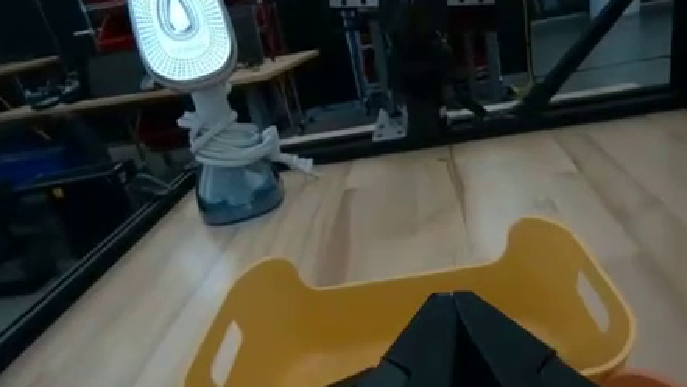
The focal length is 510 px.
Question: Between the point at (558, 158) and the point at (281, 295), what's closest to the camera? Return JSON.
Answer: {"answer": "point at (281, 295)"}

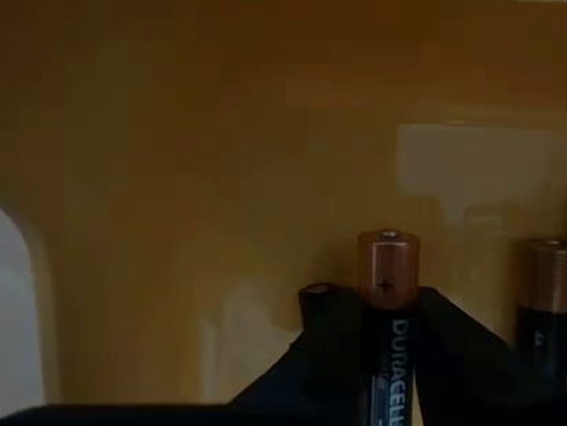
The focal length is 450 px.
Question: Between the point at (124, 339) and the point at (556, 67), what's closest to the camera? Return JSON.
Answer: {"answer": "point at (556, 67)"}

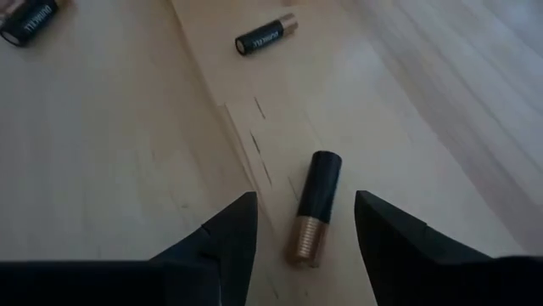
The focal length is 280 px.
Question: Between the point at (471, 225) and the point at (304, 258), what's closest to the camera? Return JSON.
Answer: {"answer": "point at (304, 258)"}

